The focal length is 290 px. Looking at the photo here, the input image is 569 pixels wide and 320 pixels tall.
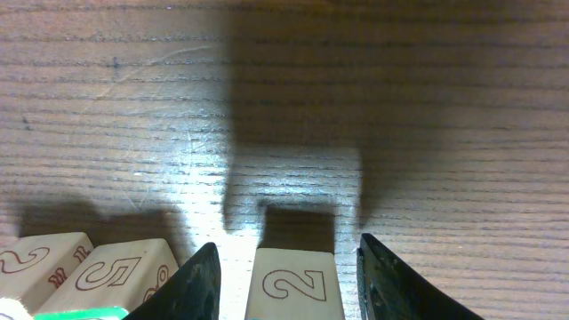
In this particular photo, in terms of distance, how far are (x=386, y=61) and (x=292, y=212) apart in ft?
0.19

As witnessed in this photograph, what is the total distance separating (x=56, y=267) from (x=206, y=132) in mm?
67

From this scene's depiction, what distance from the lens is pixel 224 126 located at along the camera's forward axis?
9.0cm

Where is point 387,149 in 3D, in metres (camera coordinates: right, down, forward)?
(0.033, -0.003, 0.091)

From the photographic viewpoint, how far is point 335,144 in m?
0.09

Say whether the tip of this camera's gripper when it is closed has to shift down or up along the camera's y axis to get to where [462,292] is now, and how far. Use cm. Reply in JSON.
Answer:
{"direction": "down", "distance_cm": 1.8}

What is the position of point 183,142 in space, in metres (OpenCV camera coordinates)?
(-0.032, -0.005, 0.093)

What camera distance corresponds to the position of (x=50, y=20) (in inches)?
3.15

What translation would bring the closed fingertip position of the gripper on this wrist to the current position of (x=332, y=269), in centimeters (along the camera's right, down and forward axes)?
(1.7, 0.3, 0.3)

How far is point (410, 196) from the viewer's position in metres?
0.10

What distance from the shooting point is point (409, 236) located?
0.10m

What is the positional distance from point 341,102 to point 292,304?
6.1 cm

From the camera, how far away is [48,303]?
88 mm

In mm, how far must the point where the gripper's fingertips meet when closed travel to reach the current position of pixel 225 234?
25

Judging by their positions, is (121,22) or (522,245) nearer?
(121,22)

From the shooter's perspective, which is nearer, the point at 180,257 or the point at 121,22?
the point at 121,22

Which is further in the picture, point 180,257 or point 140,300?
point 180,257

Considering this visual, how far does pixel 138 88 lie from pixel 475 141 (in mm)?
105

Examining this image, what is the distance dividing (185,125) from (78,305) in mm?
61

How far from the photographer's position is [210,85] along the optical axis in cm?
8.6

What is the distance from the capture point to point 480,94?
0.08 m

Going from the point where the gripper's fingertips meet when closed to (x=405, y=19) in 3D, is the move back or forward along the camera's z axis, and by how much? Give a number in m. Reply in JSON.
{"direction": "back", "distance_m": 0.018}

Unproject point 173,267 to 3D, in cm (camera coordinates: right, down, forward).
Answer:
(-4.1, 4.2, 11.0)

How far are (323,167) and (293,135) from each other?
0.048 ft

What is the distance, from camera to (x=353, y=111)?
87 mm
